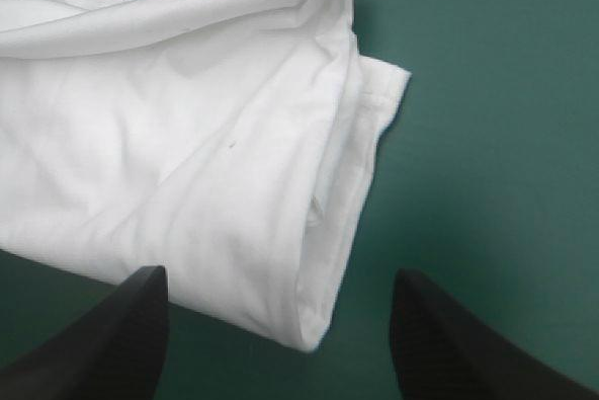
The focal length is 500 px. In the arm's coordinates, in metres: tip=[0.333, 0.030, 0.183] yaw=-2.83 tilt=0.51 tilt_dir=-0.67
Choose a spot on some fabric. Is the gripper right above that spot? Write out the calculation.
Fabric: pixel (190, 132)
Spot straight below the gripper: (346, 258)
Error right in the picture ≈ -0.079 m
Error up in the picture ≈ 0.058 m
Picture right, in the arm's axes = (cos(yaw), sin(yaw)) = (cos(-2.83), sin(-2.83)) = (-0.952, -0.307)
Picture up, in the arm's axes = (-sin(yaw), cos(yaw)) = (0.307, -0.952)
Move = error right × picture right + error up × picture up = -0.079 × (-0.952, -0.307) + 0.058 × (0.307, -0.952) = (0.093, -0.031) m
Target = tip + move = (0.333, 0.030) + (0.093, -0.031) = (0.426, -0.001) m
Length of the move = √(0.093² + (-0.031)²) = 0.098 m
Lined up (within 0.02 m)? 0.098 ≥ 0.02, so no
